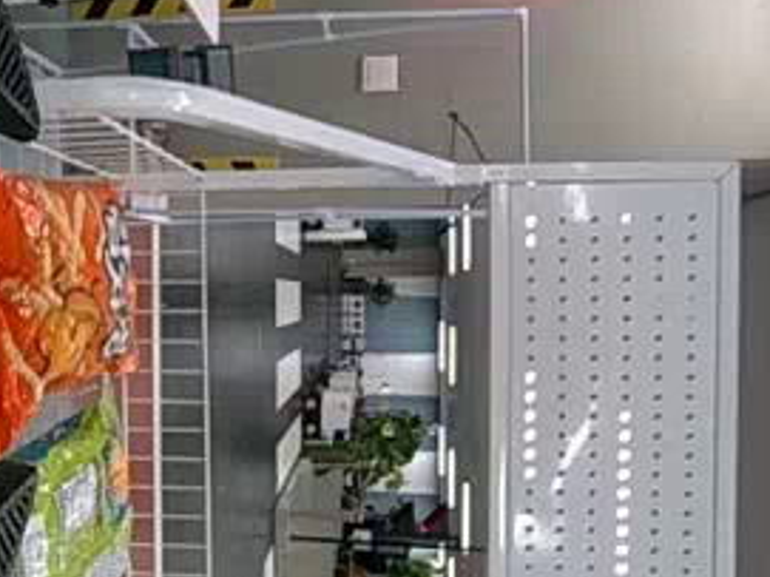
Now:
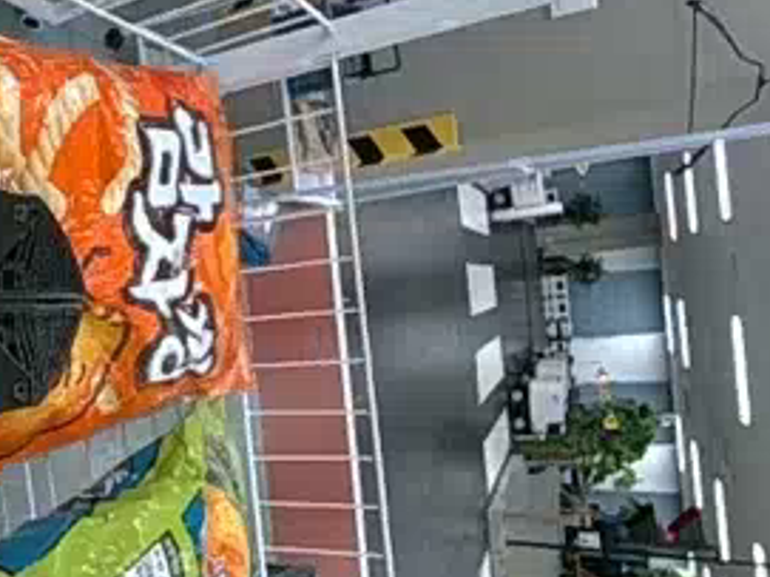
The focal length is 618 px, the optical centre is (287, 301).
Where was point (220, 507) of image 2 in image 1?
[116, 450]
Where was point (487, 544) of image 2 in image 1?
[272, 540]
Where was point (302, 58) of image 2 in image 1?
[183, 187]
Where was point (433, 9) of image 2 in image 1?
[261, 180]
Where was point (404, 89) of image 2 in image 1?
hidden
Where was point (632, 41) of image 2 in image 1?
[418, 123]
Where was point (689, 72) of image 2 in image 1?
[455, 156]
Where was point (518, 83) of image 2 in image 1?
hidden
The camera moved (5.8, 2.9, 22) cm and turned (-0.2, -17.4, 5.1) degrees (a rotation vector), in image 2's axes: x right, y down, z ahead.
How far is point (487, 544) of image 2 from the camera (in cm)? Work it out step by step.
In image 1: (272, 540)
Lens distortion: small
Without the rotation = (272, 540) rotated by (0.2, 17.4, -5.1) degrees = (487, 540)
Shift in y = 540 - 544 = -4 px, too small to triangulate
Depth ~ 615.4 cm
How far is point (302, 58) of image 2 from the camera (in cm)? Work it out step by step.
In image 1: (183, 187)
Lens distortion: small
Without the rotation = (183, 187) rotated by (0.2, 17.4, -5.1) degrees = (362, 187)
Shift in y = 187 - 58 = 129 px
Pixels from centre = 187 - 301 = -114 px
Depth = (focal length * move down - pixels from centre * move ahead) / shift = (618 * 2.9 - (-114) * 22) / 129 = (1792.2 - (-2508)) / 129 = 4300.2 / 129 = 33.3 cm
